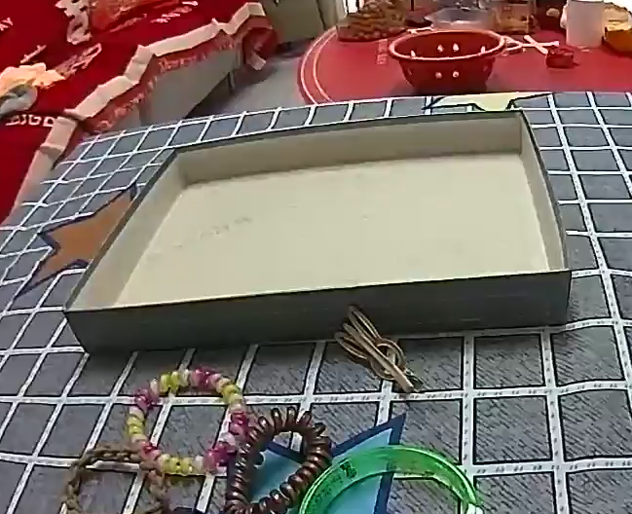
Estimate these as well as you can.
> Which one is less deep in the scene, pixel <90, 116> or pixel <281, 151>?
pixel <281, 151>
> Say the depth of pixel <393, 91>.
approx. 94.9cm
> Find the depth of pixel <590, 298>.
approx. 30.0cm
